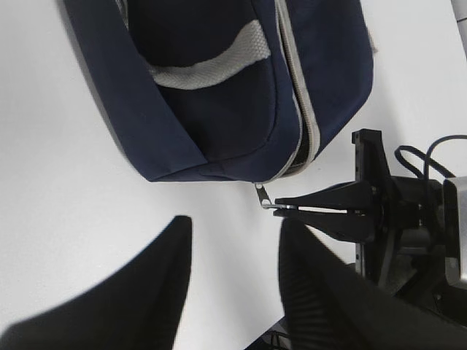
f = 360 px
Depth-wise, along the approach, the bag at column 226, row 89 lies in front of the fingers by 4.0 inches.
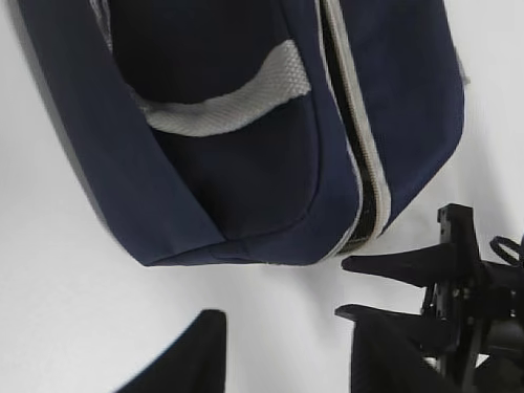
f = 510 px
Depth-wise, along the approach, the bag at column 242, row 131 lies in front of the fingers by 4.1 inches.
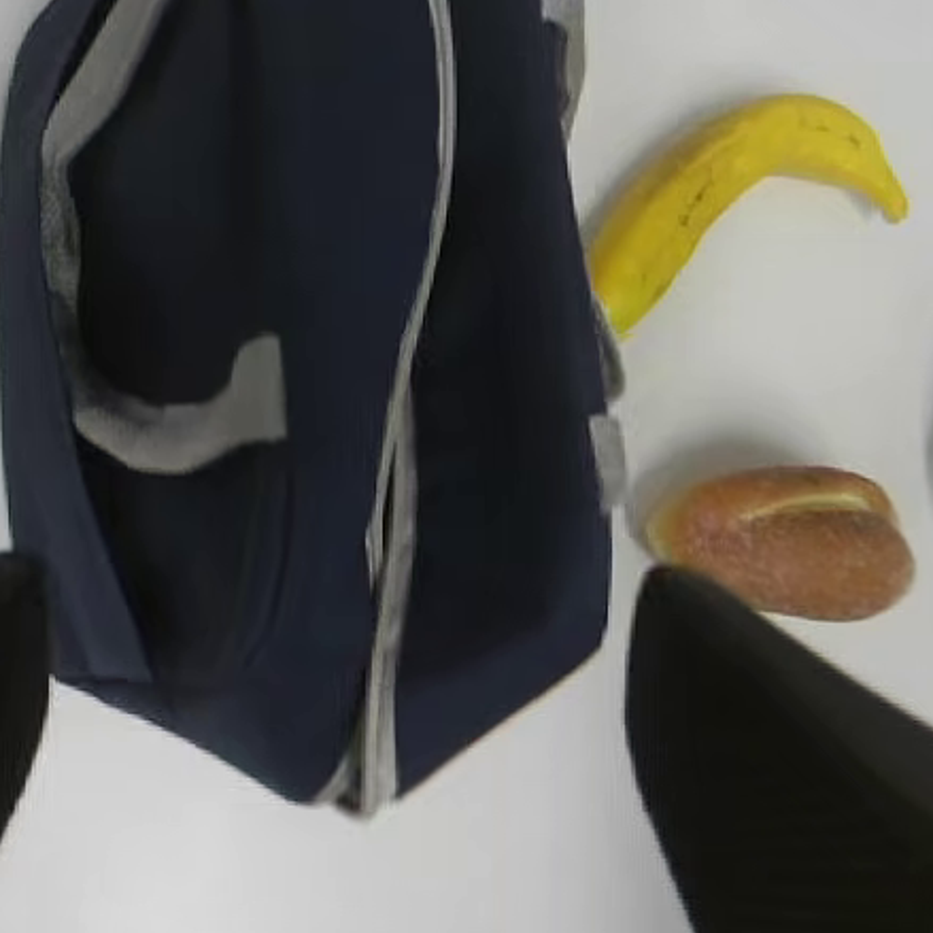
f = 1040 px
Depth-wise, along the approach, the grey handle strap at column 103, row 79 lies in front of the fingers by 7.4 inches.
